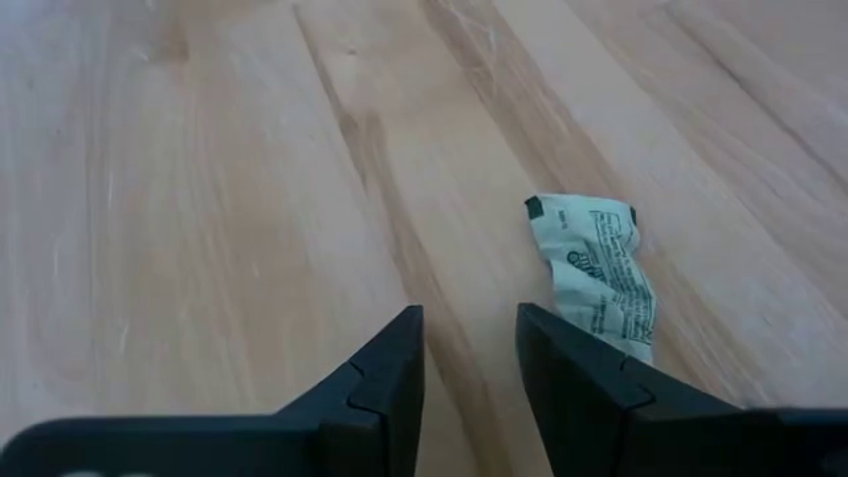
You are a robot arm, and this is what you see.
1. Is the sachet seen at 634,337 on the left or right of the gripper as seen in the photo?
I'd say right.
